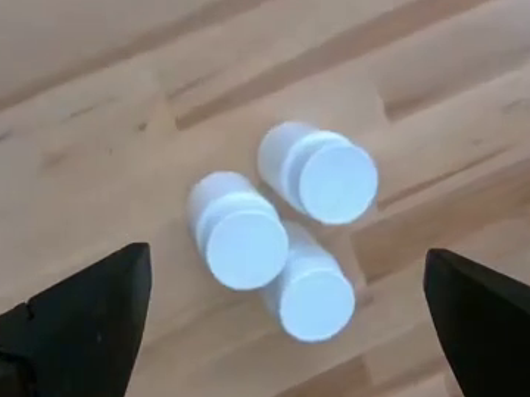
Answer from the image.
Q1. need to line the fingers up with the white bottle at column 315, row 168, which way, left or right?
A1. right

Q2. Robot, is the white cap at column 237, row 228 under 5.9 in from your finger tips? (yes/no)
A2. yes

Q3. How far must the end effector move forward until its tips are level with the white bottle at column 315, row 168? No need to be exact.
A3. 9 cm

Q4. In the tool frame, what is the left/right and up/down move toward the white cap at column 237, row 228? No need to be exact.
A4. left: 2 cm and down: 3 cm

